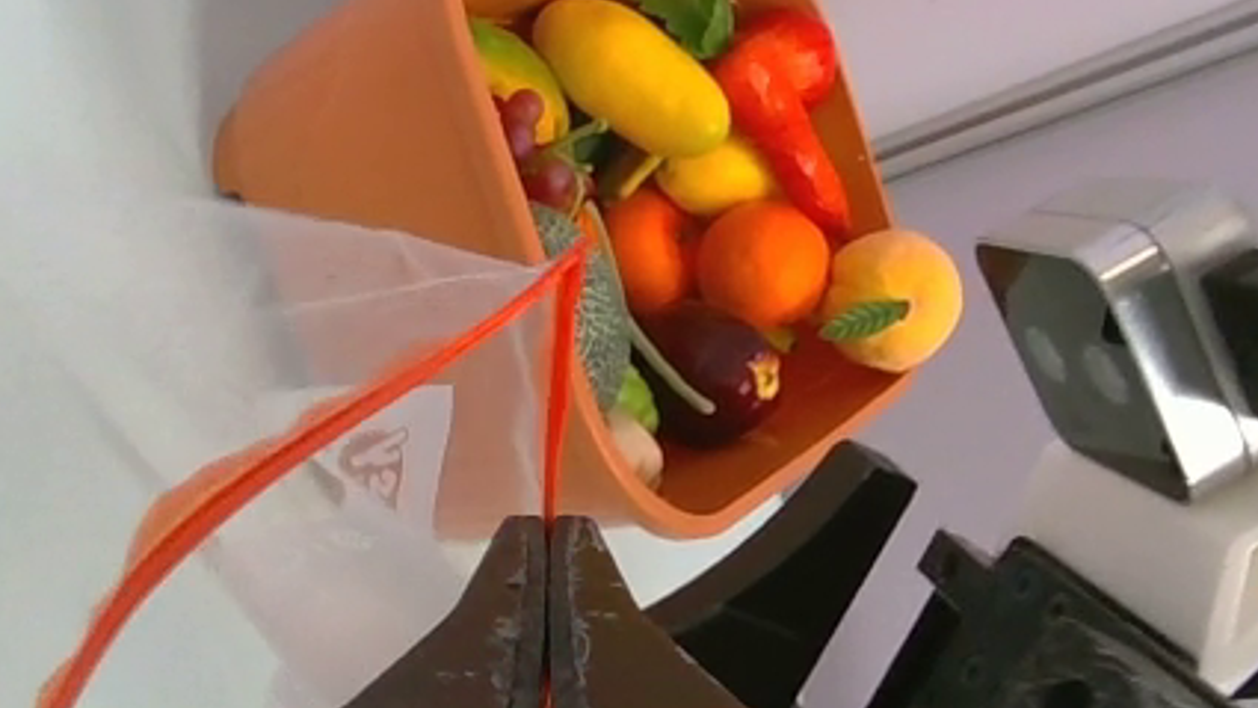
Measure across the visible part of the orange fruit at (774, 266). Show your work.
Actual size ≈ 7.5 cm
Edge pixels: (705, 232), (825, 292)
Apparent size = sqrt((825 - 705)^2 + (292 - 232)^2) = 134 px
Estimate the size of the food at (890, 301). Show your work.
Actual size ≈ 7.8 cm
Edge pixels: (890, 232), (890, 371)
Apparent size = 371 - 232 = 139 px
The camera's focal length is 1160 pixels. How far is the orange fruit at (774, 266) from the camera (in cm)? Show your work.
Depth = focal length * actual size / apparent size = 1160 * 7.5 / 134 = 64.9 cm
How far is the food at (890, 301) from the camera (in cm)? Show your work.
Depth = focal length * actual size / apparent size = 1160 * 7.8 / 139 = 65.1 cm
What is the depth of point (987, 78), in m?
0.843
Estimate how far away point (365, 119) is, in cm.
44.7
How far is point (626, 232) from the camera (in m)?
0.664
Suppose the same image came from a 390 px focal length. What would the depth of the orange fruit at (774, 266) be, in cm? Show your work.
Depth = focal length * actual size / apparent size = 390 * 7.5 / 134 = 21.8 cm
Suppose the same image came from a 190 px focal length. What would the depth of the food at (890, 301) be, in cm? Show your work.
Depth = focal length * actual size / apparent size = 190 * 7.8 / 139 = 10.7 cm
